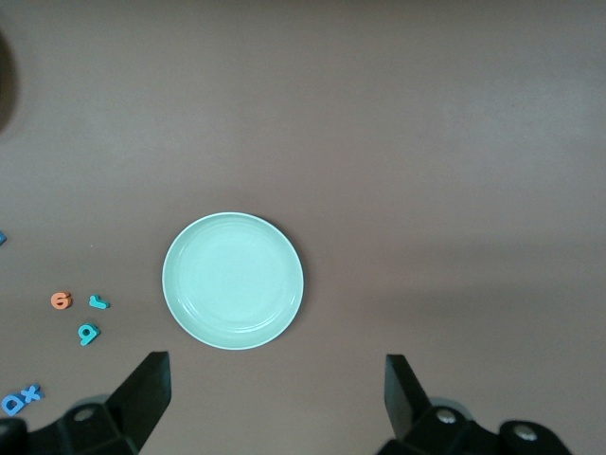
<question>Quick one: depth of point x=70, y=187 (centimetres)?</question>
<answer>Approx. 52.4cm</answer>
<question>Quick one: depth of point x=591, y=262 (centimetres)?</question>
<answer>Approx. 51.9cm</answer>
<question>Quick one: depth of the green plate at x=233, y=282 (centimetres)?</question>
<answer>Approx. 53.2cm</answer>
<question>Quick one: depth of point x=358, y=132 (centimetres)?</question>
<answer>Approx. 50.4cm</answer>
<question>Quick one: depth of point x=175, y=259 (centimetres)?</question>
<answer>Approx. 51.7cm</answer>
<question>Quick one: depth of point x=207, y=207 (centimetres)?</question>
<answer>Approx. 52.3cm</answer>
